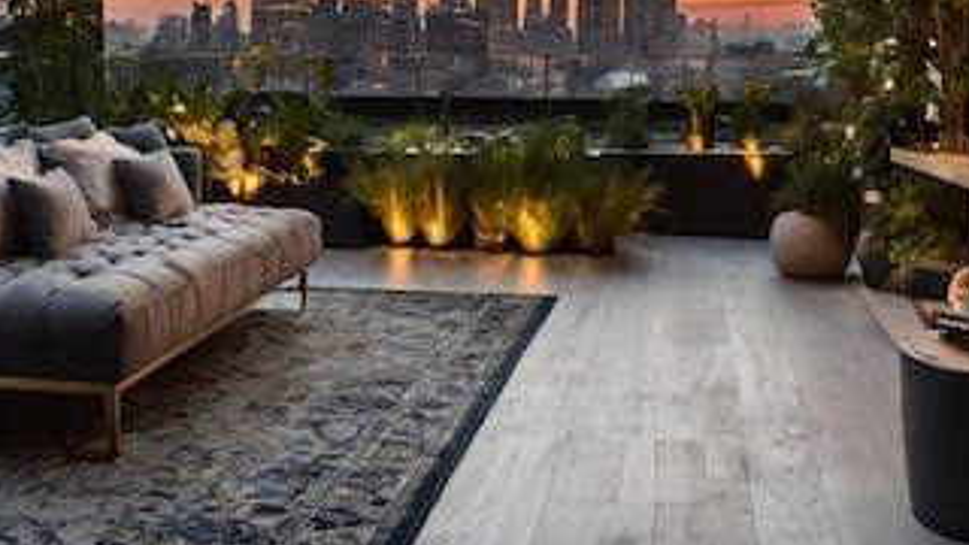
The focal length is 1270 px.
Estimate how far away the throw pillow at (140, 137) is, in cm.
566.2
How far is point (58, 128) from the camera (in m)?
5.326
